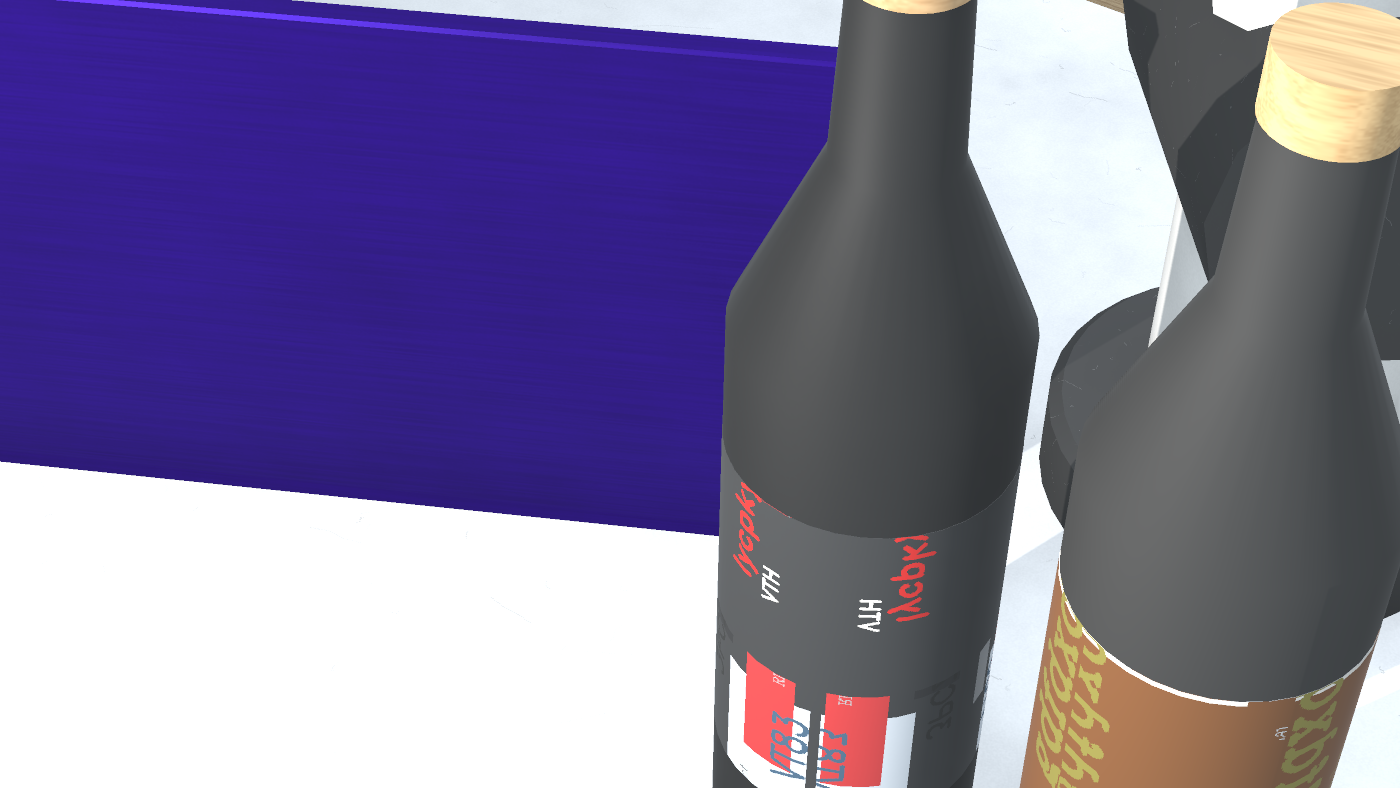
<question>Say how far the laptop at x=386, y=249 is from the point at x=614, y=100. (in mm) Tell me briefly.</question>
<answer>About 96 mm apart.</answer>
<question>Say how far the point at x=553, y=678 is from the point at x=795, y=371. (in mm) Tell me briefly.</question>
<answer>About 216 mm apart.</answer>
<question>Say how far the point at x=708, y=701 is from the point at x=1333, y=11. (in mm) Tell me briefly.</question>
<answer>About 332 mm apart.</answer>
<question>Say how far the point at x=45, y=373 is from the point at x=606, y=779. (in mm) Tell me briefly.</question>
<answer>About 225 mm apart.</answer>
<question>Depth reading at the laptop at x=386, y=249 (mm)? Answer in a sentence.</question>
<answer>It's about 687 mm away.</answer>
<question>please estimate depth for the point at x=614, y=100
(in mm) Answer in a sentence.</question>
<answer>It's about 631 mm away.</answer>
<question>Identify whichever of the point at x=606, y=779 and the point at x=795, y=371 lies farther from the camera. Answer in a sentence.</question>
<answer>The point at x=606, y=779 lies farther out.</answer>
